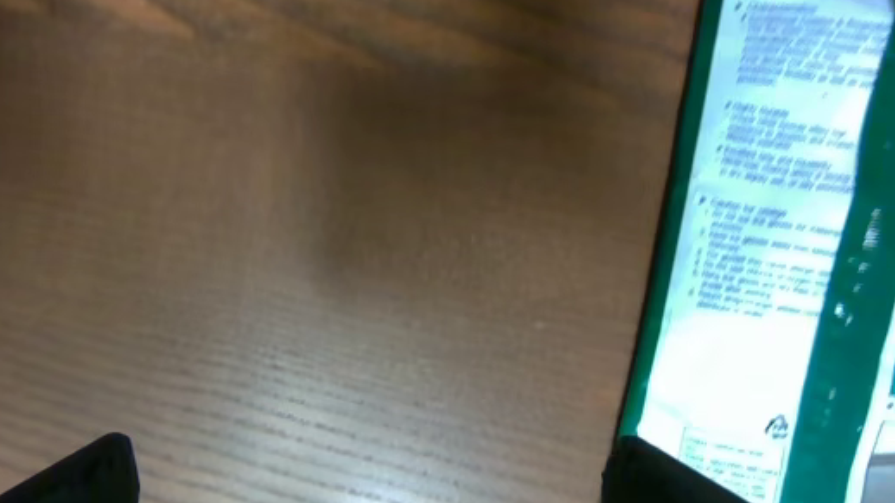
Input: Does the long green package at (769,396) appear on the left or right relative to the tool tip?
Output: right
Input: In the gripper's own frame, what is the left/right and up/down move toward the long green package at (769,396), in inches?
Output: right: 5.5, down: 2.0
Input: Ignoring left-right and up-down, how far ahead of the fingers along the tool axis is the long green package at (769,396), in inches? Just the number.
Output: 3.2
